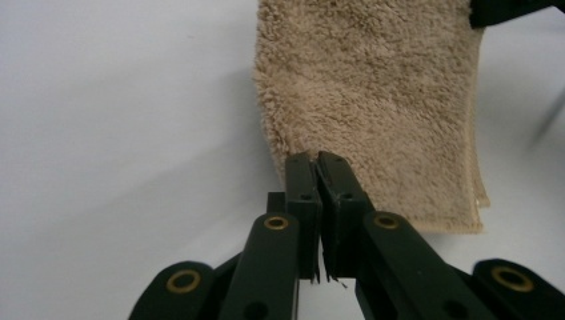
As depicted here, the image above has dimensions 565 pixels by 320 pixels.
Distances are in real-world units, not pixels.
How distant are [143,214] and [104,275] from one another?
0.089 ft

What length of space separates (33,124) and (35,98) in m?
0.015

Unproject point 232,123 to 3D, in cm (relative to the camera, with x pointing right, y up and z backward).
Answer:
(-2.8, 2.1, -16.2)

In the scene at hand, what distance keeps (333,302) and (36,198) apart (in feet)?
0.446

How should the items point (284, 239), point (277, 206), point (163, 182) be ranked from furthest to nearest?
point (163, 182) > point (277, 206) > point (284, 239)

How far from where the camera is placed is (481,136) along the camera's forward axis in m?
0.222

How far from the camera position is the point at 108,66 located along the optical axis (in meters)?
0.154

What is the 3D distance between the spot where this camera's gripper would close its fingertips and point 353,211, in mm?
38

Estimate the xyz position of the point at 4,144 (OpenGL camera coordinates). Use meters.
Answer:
(-0.119, 0.007, -0.123)

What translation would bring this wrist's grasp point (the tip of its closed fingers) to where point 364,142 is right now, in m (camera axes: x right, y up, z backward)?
(0.034, 0.017, -0.041)

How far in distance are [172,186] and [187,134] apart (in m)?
0.029

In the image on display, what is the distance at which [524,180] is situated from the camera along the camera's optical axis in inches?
8.42

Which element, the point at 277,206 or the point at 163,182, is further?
the point at 163,182

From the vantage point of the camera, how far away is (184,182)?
5.47 inches

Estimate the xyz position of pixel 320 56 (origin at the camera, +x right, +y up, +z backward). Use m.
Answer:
(0.020, 0.055, -0.153)

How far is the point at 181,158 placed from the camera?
0.144 metres

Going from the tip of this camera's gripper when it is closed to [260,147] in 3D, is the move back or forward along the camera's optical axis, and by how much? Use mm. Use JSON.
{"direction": "forward", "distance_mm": 46}

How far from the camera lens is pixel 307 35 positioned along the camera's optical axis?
0.479 feet

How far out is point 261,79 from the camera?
127mm

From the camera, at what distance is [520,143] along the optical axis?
23.3cm

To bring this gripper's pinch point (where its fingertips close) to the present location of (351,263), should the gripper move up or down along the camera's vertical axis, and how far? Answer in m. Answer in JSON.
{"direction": "down", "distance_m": 0.021}

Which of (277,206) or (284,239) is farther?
(277,206)

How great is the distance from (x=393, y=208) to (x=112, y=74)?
0.531 ft

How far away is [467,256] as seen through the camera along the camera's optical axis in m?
0.169

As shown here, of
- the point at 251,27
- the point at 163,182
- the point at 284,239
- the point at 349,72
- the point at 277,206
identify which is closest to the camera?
the point at 284,239

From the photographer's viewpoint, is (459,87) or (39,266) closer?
(39,266)

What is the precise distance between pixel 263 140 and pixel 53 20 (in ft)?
0.431
